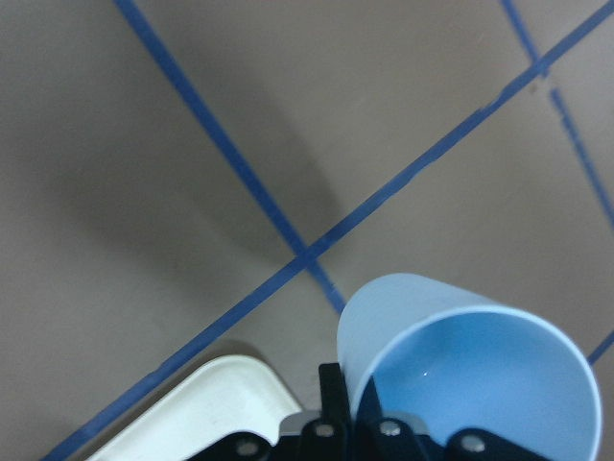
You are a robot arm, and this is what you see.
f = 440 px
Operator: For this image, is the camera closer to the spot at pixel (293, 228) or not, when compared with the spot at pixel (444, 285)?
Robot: no
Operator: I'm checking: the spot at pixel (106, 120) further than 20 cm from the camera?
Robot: yes
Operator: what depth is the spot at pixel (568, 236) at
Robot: 38.0 cm
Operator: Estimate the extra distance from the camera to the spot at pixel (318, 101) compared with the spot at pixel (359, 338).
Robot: 15.5 cm
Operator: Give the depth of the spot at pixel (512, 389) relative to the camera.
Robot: 16.1 cm
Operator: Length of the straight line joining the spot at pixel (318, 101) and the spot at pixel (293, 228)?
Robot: 8.9 cm
